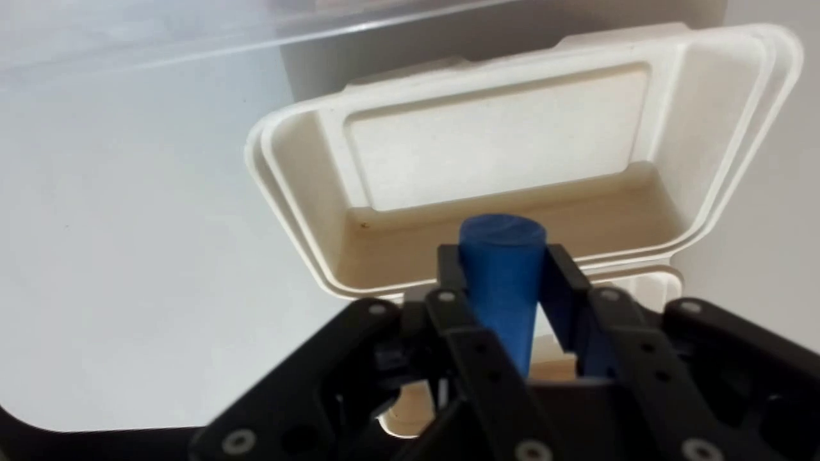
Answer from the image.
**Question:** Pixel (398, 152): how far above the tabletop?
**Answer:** 1.7 centimeters

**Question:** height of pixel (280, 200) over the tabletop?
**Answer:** 6.4 centimeters

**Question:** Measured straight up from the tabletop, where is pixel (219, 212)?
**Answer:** 0.0 centimeters

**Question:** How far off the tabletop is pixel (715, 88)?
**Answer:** 4.7 centimeters

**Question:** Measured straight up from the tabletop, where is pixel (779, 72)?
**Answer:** 7.5 centimeters

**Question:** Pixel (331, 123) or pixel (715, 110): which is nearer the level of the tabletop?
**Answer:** pixel (331, 123)

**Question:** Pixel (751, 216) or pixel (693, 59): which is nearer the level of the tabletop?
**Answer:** pixel (751, 216)

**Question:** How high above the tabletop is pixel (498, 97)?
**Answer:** 2.3 centimeters

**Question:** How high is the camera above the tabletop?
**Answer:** 27.3 centimeters

